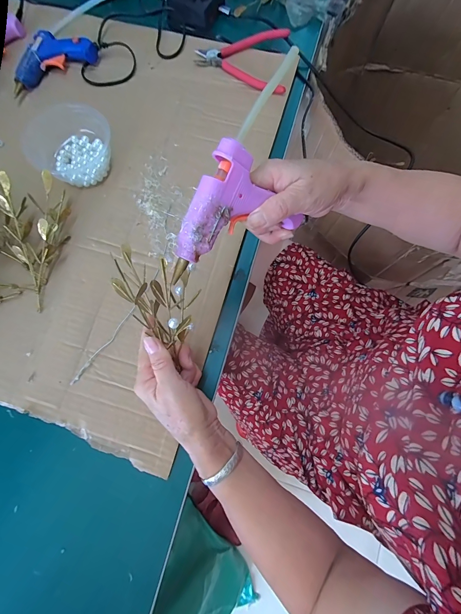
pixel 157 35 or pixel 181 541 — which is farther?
pixel 181 541

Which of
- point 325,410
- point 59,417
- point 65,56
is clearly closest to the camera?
point 59,417

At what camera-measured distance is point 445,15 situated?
25.56 inches

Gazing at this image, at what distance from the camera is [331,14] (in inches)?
20.64

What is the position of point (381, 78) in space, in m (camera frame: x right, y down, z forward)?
(0.414, -0.629, 0.788)

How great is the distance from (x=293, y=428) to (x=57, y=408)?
320 mm

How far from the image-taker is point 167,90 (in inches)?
18.26

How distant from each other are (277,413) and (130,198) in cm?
38.6

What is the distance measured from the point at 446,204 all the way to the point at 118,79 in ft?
1.71

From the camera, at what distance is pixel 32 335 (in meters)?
0.36

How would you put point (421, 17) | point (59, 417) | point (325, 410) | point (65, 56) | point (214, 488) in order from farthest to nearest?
1. point (421, 17)
2. point (65, 56)
3. point (325, 410)
4. point (59, 417)
5. point (214, 488)

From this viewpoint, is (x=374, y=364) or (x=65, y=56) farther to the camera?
(x=65, y=56)

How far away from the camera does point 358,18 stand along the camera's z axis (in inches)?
26.30

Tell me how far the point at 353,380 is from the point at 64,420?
36.5cm

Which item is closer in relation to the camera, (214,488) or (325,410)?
(214,488)

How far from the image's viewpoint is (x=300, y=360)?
489mm

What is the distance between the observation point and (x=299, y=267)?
21.57 inches

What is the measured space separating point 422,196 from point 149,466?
16.61 inches

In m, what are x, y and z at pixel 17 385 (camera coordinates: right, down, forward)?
(-0.259, 0.095, 0.348)

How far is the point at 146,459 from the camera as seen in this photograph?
12.86 inches

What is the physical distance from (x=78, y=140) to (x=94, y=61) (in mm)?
172

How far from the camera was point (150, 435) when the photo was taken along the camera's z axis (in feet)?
1.10

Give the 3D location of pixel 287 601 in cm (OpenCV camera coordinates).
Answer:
(5.5, 28.2, 27.4)
